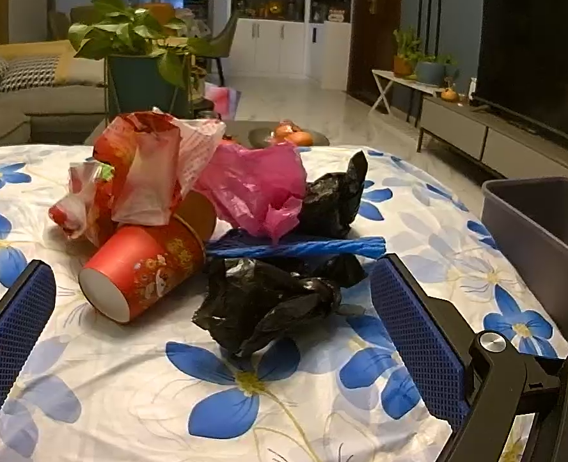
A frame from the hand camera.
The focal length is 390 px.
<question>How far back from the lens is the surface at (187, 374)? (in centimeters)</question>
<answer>24.9cm</answer>
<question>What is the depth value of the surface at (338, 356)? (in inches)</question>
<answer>11.1in</answer>
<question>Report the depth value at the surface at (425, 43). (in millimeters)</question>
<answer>2879mm</answer>
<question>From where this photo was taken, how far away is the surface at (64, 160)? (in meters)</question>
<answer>0.488m</answer>
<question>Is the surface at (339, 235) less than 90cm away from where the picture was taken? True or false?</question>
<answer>True</answer>
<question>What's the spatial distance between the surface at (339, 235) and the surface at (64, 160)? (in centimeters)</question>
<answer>39.4cm</answer>
